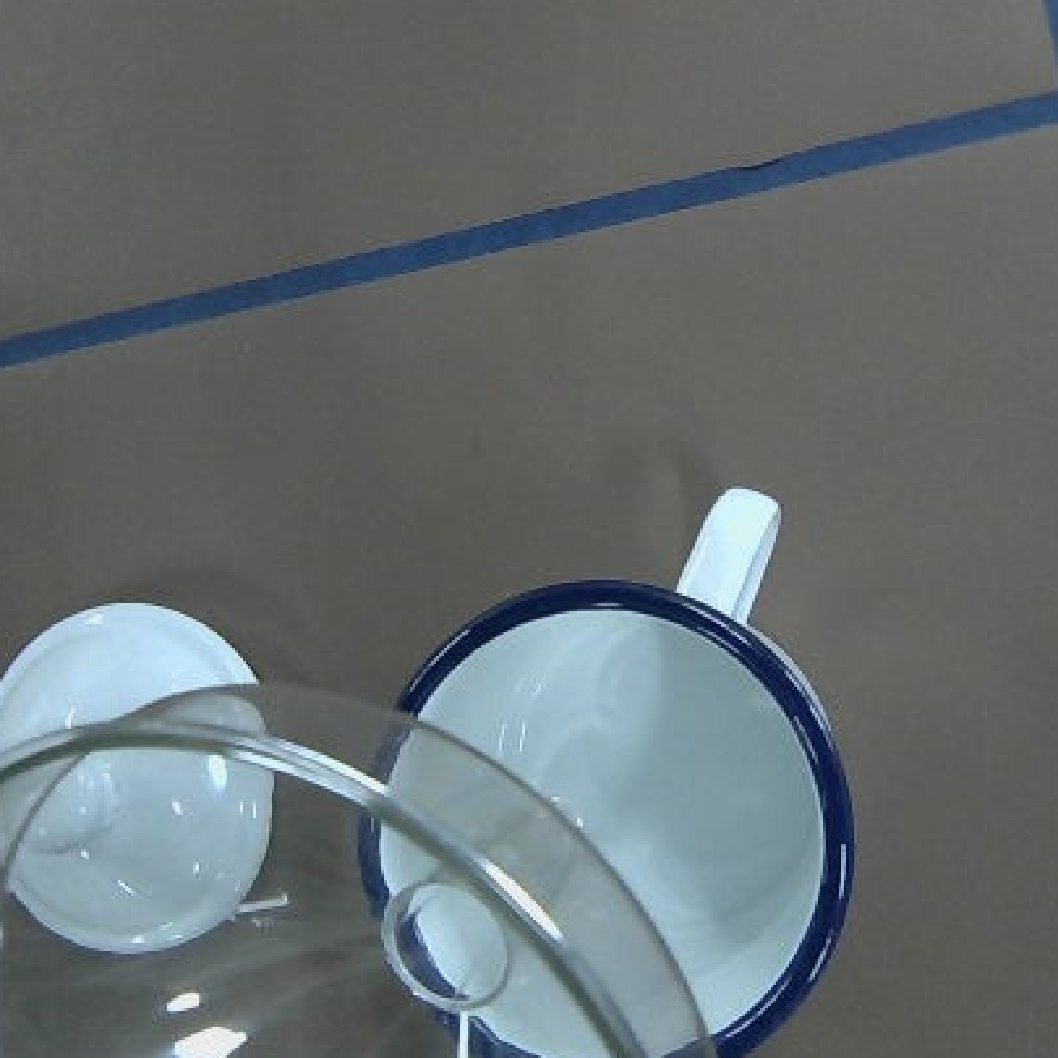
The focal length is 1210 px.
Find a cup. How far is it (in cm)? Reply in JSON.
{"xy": [638, 704], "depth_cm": 34.8}
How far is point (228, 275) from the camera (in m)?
0.405
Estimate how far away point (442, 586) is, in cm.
38.2
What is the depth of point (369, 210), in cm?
39.6
